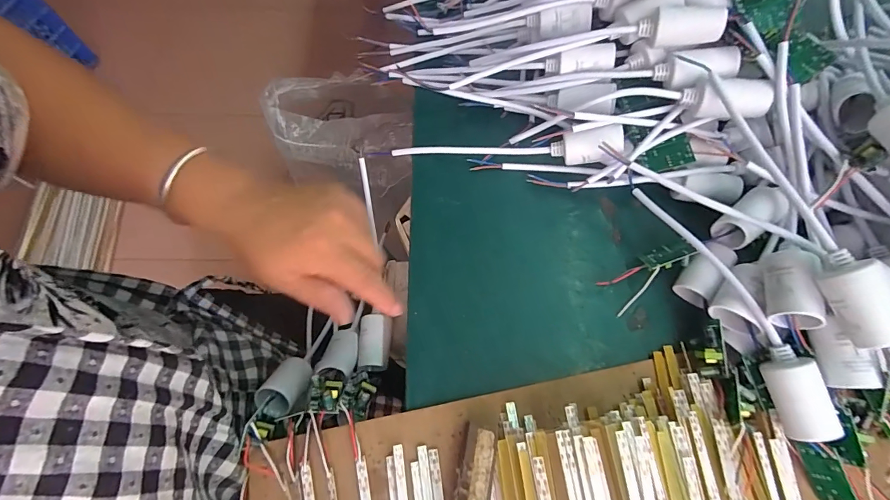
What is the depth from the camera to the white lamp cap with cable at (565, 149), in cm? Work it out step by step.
Edges: (392, 155), (622, 128)
Real size across the view ≈ 19.3 cm
Size in the image = sqrt((622 - 392)^2 + (155 - 128)^2) = 232 px
Focal length ≈ 400 px
Depth = focal length * real size / size in the image = 400 * 19.3 / 232 = 33.3 cm
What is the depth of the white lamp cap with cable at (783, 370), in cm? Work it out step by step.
Edges: (638, 188), (799, 442)
Real size across the view ≈ 20.1 cm
Size in the image = sqrt((799 - 638)^2 + (442 - 188)^2) = 301 px
Depth = focal length * real size / size in the image = 400 * 20.1 / 301 = 26.7 cm
